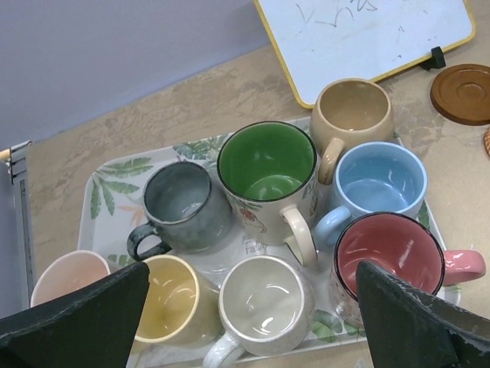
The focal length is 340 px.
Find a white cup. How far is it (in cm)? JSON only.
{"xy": [266, 297], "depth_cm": 38.6}
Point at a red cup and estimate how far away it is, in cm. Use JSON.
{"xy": [389, 239], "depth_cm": 31.4}
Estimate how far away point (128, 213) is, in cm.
47.5
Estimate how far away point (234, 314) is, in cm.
34.7
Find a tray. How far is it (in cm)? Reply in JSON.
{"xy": [113, 210], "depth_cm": 48.2}
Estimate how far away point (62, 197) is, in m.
0.51
